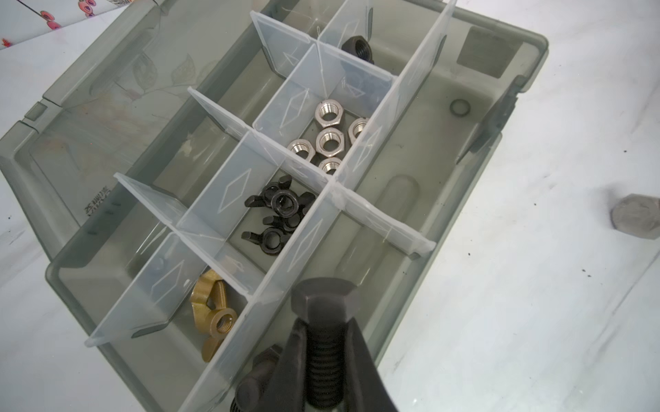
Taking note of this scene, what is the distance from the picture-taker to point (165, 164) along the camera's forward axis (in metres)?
0.18

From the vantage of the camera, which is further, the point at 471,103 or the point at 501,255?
the point at 471,103

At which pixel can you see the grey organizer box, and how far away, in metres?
[500,53], 0.164 metres

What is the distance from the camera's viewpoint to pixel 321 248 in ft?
0.58

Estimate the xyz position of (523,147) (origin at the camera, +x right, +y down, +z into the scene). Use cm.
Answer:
(15.2, -3.8, 17.8)

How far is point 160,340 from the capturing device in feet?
0.53

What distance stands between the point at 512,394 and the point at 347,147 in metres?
0.19

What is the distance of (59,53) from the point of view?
0.947 feet

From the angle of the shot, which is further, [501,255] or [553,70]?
[553,70]

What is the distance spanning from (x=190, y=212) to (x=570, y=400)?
245 millimetres

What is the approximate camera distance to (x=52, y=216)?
194 millimetres

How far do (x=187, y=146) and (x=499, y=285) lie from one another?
0.25 metres

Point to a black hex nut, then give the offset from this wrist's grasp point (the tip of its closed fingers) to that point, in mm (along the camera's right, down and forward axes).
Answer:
(356, 46), offset (24, -164, 88)

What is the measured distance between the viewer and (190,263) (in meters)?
0.16

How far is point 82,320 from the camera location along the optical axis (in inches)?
5.41

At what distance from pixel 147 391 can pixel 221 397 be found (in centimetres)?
4.6

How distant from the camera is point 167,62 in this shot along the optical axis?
25.1cm

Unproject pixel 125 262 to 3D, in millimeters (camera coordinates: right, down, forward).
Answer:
(-167, 49, 192)

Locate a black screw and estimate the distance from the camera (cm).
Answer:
(326, 331), 7.9 cm

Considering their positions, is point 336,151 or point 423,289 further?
point 336,151
